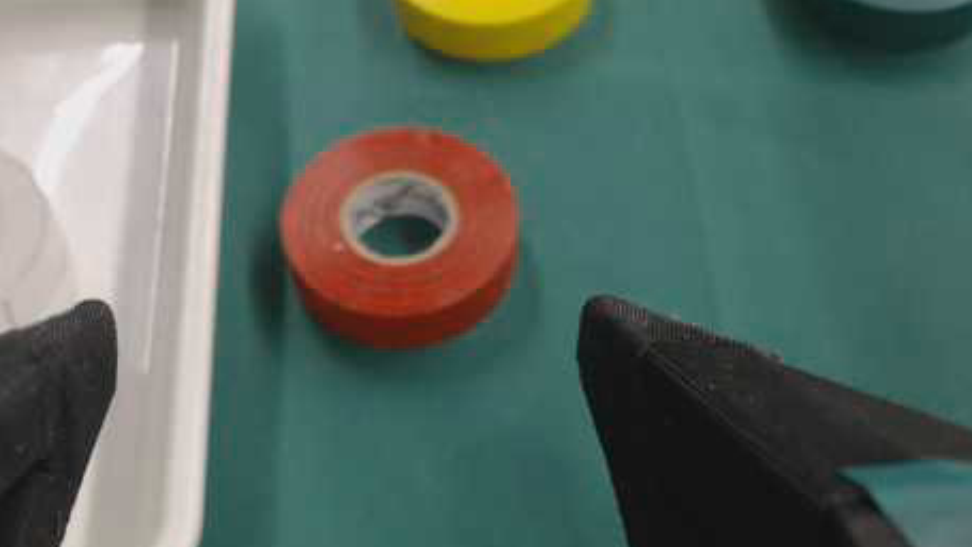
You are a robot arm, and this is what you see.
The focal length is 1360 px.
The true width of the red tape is 7 centimeters.
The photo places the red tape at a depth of 41 centimeters.
